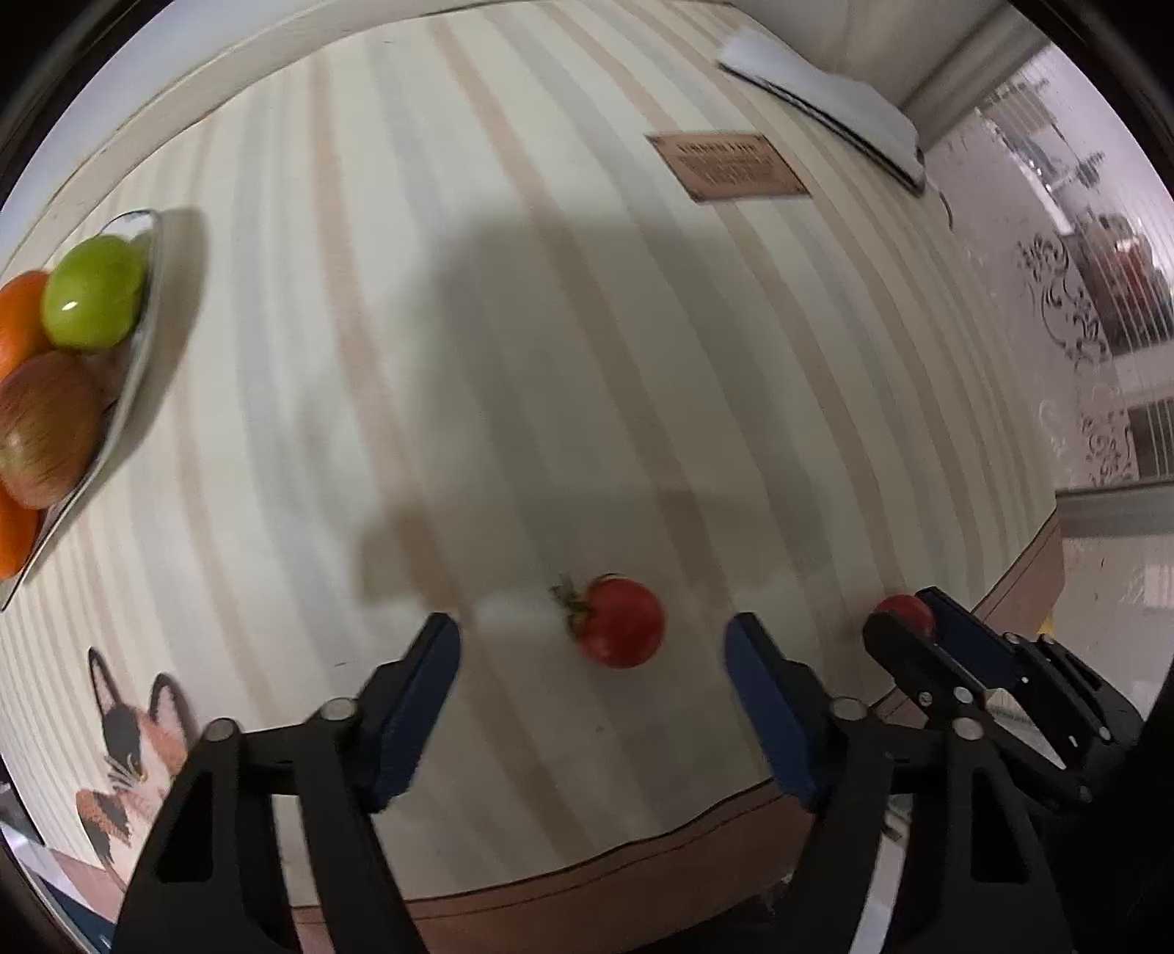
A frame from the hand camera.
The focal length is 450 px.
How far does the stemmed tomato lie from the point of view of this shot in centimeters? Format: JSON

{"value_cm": 12.4}

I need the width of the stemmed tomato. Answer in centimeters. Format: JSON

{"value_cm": 2.8}

